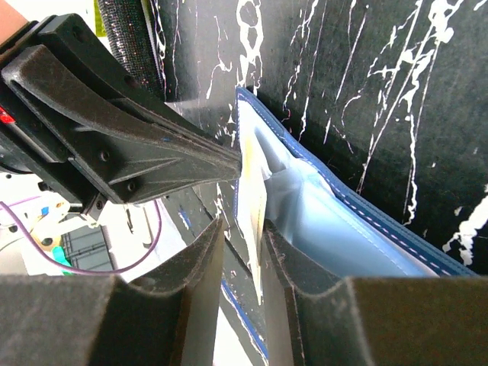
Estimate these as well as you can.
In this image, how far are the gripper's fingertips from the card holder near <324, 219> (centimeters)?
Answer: 4.9 cm
